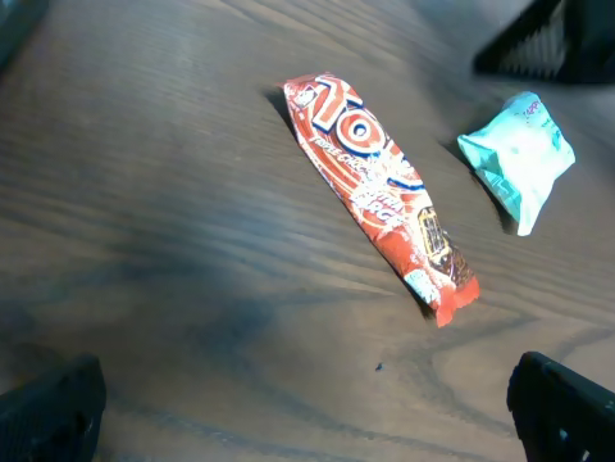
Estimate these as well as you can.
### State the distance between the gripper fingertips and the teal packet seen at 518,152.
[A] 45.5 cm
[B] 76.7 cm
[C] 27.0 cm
[C]

